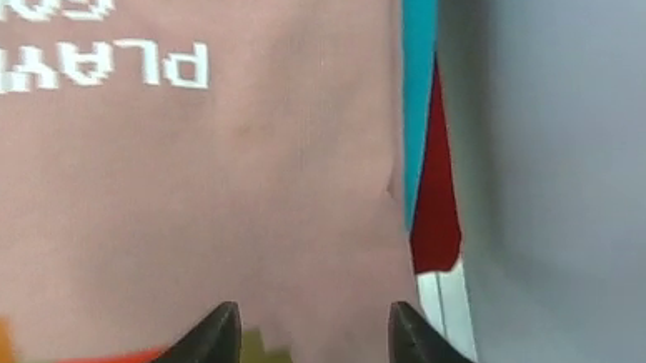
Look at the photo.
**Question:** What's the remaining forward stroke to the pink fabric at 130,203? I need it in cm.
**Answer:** 4.2

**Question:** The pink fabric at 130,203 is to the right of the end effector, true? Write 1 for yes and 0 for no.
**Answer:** 0

